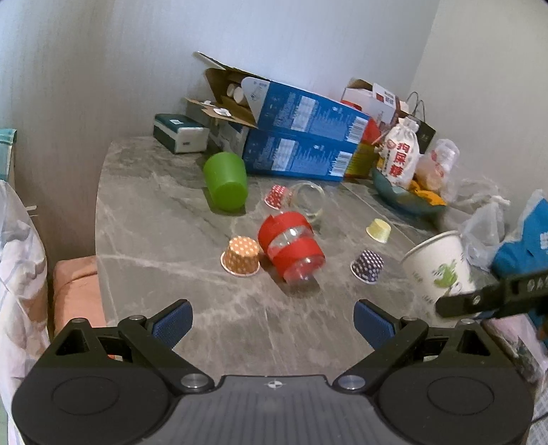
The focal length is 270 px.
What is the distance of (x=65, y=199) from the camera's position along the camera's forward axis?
22.58 inches

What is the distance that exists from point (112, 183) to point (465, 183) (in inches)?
35.20

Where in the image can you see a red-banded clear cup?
[292,249]

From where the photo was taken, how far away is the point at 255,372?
20.6cm

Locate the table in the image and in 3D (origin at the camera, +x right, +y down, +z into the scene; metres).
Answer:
(158, 238), at (-0.147, 0.019, 0.317)

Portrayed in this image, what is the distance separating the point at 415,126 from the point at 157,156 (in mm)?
642

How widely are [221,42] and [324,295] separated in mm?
655

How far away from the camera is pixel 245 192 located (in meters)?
0.404

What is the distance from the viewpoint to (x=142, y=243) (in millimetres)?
299

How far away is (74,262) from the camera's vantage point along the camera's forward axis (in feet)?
1.962

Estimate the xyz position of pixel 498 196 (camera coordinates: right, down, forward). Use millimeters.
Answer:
(697, -97, 603)

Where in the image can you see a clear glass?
(308,199)

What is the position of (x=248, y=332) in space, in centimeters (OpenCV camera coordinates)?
(-2.5, 10.7, 24.2)

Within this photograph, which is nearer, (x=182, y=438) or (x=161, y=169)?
(x=182, y=438)

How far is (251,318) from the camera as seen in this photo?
25.8 centimetres

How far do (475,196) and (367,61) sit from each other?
0.612 meters

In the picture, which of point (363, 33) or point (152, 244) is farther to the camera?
point (363, 33)

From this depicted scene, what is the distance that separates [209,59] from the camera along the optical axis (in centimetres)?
57.5

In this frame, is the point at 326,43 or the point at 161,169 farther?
the point at 326,43

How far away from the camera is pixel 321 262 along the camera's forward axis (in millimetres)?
307
